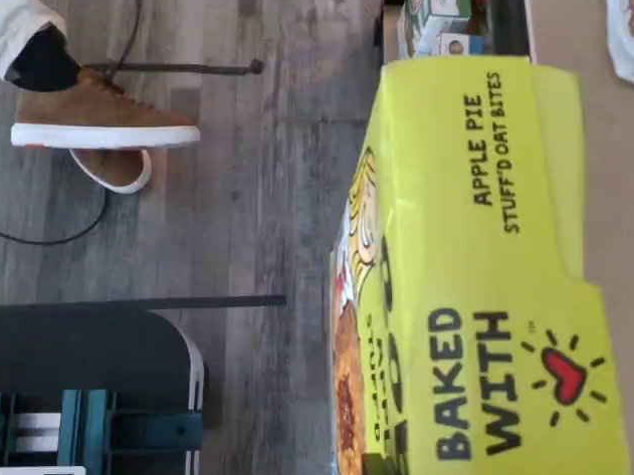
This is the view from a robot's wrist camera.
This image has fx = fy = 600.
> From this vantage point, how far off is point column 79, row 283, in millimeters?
1062 millimeters
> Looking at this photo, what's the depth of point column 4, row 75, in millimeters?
980 millimeters
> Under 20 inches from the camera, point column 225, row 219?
nope
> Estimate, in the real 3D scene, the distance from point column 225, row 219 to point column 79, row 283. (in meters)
0.273 meters
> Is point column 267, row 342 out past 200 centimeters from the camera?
nope
